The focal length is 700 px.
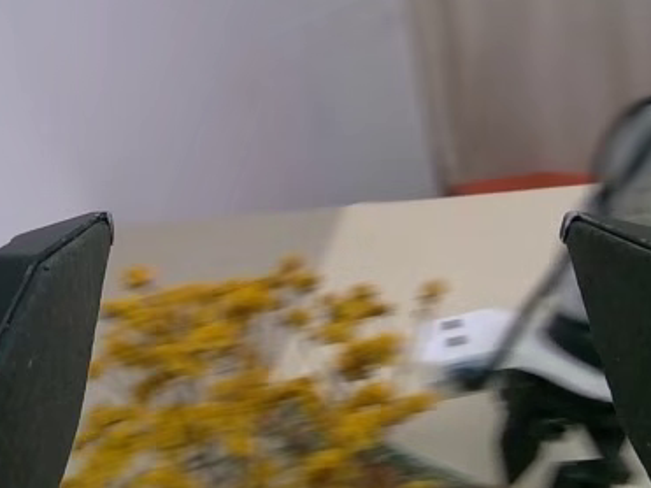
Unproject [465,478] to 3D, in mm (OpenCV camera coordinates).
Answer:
(86, 145, 451)

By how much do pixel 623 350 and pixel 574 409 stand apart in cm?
30.2

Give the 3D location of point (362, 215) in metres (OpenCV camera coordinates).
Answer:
(0.040, -0.034, 0.793)

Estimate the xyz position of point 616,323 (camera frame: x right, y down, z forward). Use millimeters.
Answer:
(38, 10, 95)

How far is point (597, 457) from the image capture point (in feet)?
1.33

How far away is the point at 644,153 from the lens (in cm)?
34.9

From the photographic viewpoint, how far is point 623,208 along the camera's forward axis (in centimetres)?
35.5

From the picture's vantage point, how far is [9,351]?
0.07 metres

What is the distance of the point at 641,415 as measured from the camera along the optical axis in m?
0.09

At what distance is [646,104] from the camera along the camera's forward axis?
0.37 meters

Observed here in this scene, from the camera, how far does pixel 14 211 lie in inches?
30.13

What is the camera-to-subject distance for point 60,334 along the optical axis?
8.0 centimetres

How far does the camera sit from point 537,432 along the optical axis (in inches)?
15.62
